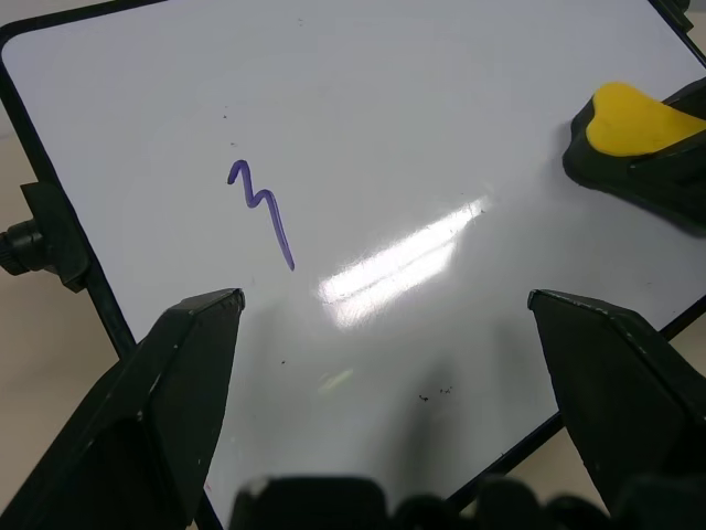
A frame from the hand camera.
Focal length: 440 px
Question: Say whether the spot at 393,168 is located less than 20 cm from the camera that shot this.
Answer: yes

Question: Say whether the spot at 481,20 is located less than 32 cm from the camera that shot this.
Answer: yes

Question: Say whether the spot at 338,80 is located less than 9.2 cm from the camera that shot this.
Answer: no

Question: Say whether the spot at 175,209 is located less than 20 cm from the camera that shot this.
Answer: yes

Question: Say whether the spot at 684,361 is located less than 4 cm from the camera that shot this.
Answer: no

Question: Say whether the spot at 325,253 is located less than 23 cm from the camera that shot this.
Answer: yes

